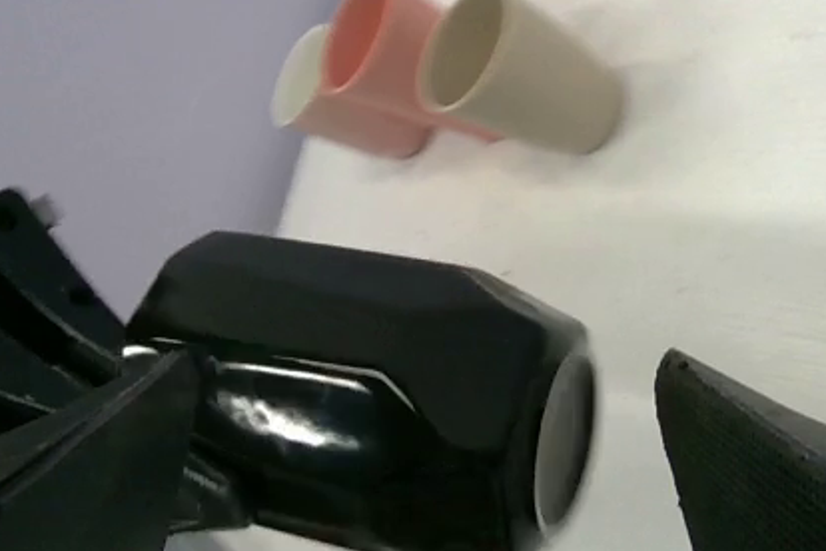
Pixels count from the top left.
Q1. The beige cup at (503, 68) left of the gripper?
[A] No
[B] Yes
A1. A

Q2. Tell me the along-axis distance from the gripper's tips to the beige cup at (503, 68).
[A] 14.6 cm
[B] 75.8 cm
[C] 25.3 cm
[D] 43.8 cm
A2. C

